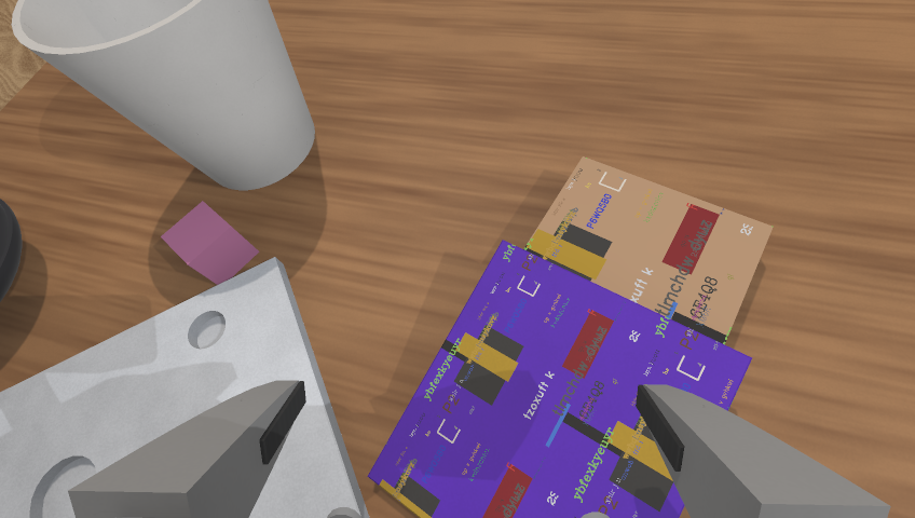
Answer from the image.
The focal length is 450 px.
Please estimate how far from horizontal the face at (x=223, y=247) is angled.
90 deg.
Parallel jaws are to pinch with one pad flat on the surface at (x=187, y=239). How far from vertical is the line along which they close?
0 deg.
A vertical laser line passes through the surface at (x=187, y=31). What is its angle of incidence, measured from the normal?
82 deg.
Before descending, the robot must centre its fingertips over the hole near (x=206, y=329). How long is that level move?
120 mm.
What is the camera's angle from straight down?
29 deg.
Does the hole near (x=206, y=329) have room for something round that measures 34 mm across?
Nope.
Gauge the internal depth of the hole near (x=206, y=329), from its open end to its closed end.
6 mm.
